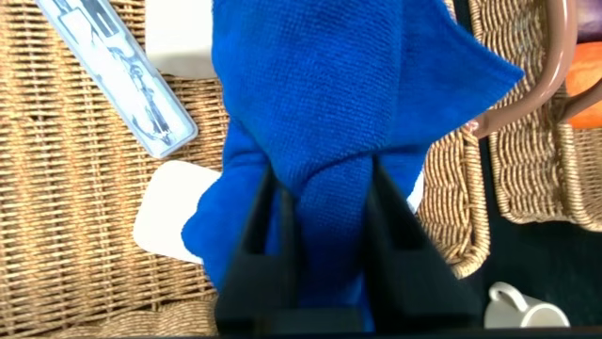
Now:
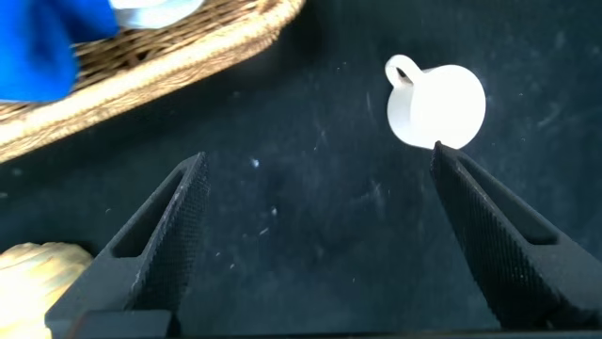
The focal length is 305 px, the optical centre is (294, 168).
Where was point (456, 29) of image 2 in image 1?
[535, 260]
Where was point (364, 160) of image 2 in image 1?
out of view
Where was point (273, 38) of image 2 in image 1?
hidden
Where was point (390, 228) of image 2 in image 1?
out of view
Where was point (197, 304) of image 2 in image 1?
out of view
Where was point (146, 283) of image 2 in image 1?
on the gripper
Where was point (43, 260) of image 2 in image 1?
out of view
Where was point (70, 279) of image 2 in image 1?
out of view
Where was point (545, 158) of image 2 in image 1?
out of view
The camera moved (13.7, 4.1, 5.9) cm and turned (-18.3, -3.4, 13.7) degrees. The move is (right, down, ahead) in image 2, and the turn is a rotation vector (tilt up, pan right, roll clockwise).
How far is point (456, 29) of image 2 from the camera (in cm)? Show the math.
Same point in image 1: (535, 260)
Lens distortion: small
Without the rotation = (535, 260) rotated by (18.3, 3.4, -13.7) degrees = (566, 100)
Disparity in x = 566 - 456 = 110 px
Pixels from centre = 566 - 294 = 272 px
Depth = (focal length * move right - pixels from centre * move ahead) / disparity = (305 * 13.7 - 272 * 5.9) / 110 = (4178.5 - 1604.8) / 110 = 2573.7 / 110 = 23.4 cm
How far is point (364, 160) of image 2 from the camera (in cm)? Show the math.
Same point in image 1: out of view, so can't triangulate
Depth ≈ 22.9 cm
